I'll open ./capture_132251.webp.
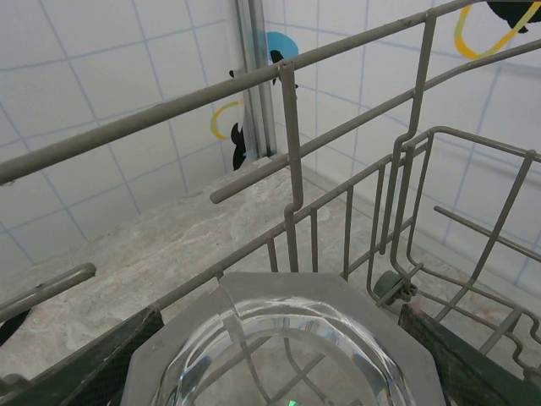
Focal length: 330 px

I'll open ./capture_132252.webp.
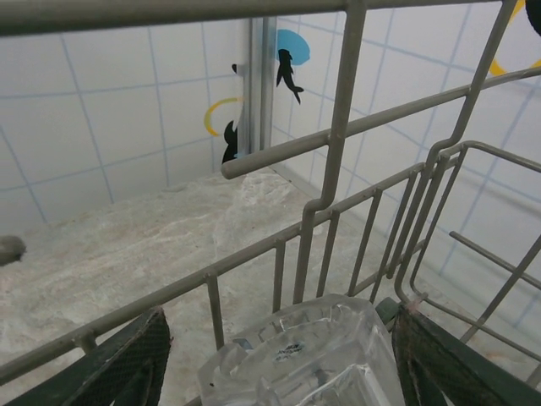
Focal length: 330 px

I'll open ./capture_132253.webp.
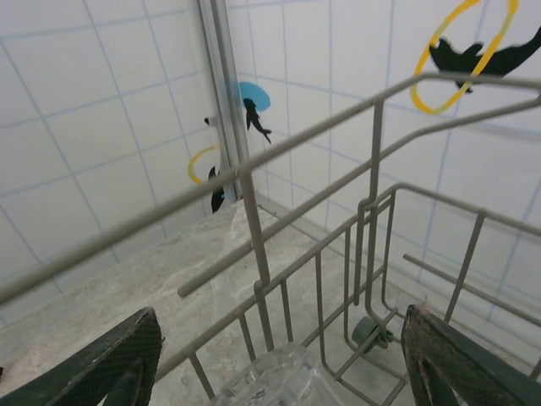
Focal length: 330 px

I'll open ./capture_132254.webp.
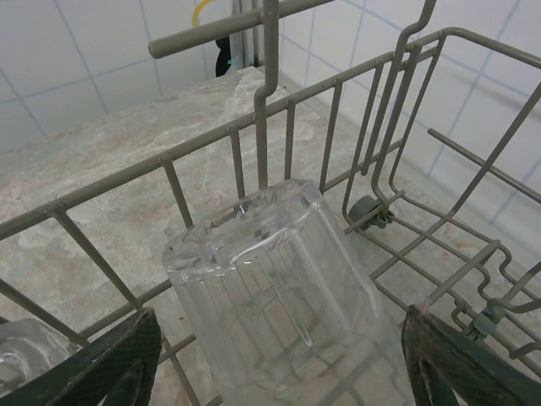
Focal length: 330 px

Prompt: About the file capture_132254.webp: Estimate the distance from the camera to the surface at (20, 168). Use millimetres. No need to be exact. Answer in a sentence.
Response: The camera is separated from the surface at (20, 168) by 350 mm.

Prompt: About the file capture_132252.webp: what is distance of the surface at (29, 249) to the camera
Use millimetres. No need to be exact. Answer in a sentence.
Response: Along the camera's viewing axis, the surface at (29, 249) is 339 mm out.

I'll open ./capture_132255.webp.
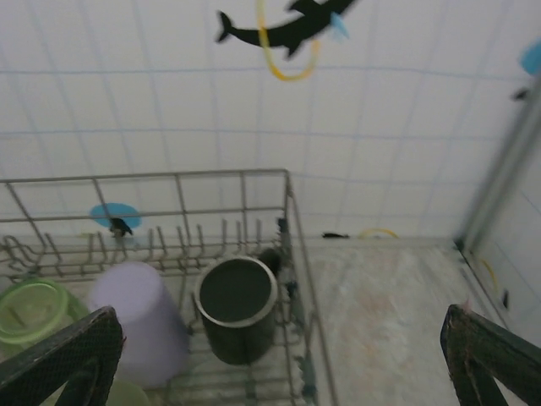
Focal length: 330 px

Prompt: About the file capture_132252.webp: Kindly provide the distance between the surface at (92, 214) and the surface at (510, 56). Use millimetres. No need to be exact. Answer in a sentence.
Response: A straight line from the surface at (92, 214) to the surface at (510, 56) would be 439 mm long.

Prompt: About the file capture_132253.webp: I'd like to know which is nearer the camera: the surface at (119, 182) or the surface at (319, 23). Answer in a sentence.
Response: Of the surface at (119, 182) and the surface at (319, 23), the one in front from the camera's view is the surface at (319, 23).

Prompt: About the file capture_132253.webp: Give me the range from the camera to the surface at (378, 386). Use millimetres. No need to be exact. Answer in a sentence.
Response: The surface at (378, 386) appears at a camera distance of 284 mm.

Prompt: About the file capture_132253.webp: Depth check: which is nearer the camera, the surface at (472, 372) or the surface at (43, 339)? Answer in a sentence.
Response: Weighing the surface at (472, 372) against the surface at (43, 339) for camera distance, the nearer is the surface at (472, 372).

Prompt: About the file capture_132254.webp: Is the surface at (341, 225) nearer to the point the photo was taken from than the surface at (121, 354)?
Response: No

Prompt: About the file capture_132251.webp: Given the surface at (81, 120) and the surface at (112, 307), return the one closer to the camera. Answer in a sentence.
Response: Between the surface at (81, 120) and the surface at (112, 307), the lens is nearest to the surface at (112, 307).

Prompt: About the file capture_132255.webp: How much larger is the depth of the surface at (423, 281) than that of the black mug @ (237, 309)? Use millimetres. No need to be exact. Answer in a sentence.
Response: The distance from the camera to the surface at (423, 281) exceeds that to the black mug @ (237, 309) by 198 mm.

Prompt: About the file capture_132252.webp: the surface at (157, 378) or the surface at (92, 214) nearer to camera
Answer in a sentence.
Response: Between the surface at (157, 378) and the surface at (92, 214), the one closer to the camera is the surface at (157, 378).

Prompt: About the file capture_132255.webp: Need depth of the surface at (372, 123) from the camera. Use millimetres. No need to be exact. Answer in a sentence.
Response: The scene depth at the surface at (372, 123) is 477 mm.

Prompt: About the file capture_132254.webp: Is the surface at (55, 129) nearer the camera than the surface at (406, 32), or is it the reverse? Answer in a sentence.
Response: Comparing the surface at (55, 129) and the surface at (406, 32), the smaller distance from the camera belongs to the surface at (406, 32).

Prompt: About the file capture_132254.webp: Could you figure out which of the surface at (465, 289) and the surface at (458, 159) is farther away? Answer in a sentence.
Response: Between the surface at (465, 289) and the surface at (458, 159), the greater distance from the camera belongs to the surface at (458, 159).

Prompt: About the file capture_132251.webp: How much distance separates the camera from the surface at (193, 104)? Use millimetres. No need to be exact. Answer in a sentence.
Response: Along the camera's viewing axis, the surface at (193, 104) is 99 mm out.

